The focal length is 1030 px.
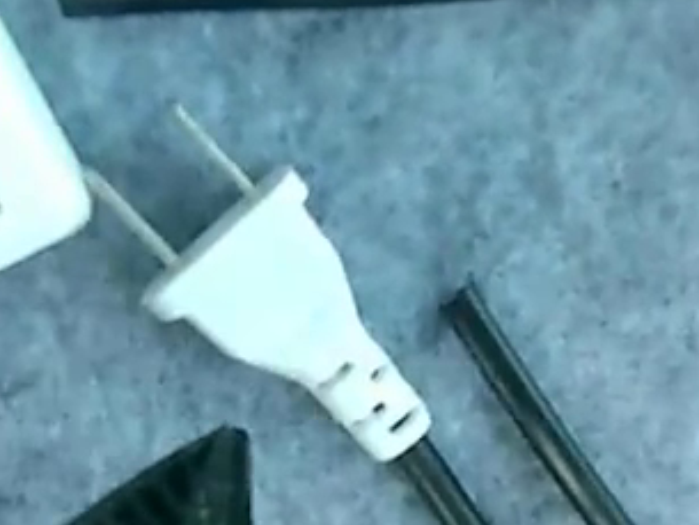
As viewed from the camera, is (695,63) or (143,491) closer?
(143,491)

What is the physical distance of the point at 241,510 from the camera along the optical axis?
0.114 metres

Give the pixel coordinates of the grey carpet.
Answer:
[677,136]

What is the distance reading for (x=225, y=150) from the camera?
127 mm

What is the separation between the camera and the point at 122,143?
0.412ft

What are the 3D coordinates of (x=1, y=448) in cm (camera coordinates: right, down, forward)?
(-4.4, 2.3, 12.9)

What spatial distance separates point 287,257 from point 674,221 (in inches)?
2.12

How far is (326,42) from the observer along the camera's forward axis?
127 millimetres

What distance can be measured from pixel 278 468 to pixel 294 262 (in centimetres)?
3.2

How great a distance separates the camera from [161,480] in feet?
0.362

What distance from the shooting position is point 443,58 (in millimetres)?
129

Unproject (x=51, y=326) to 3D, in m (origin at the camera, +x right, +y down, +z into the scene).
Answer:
(-0.037, 0.008, 0.128)

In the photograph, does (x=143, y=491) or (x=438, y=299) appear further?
(x=438, y=299)

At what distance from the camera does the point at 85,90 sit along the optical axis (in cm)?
12.4

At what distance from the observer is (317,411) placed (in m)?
0.134

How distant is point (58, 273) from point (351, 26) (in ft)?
0.155
